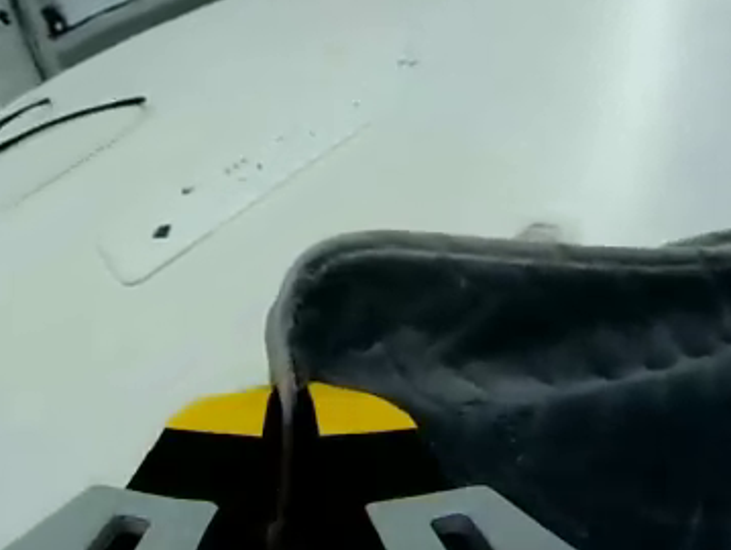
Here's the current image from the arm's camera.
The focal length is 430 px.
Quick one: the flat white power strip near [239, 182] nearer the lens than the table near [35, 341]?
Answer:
No
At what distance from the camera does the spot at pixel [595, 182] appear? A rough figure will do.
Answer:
Approximately 0.19m
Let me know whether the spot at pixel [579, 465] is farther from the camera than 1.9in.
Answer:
Yes
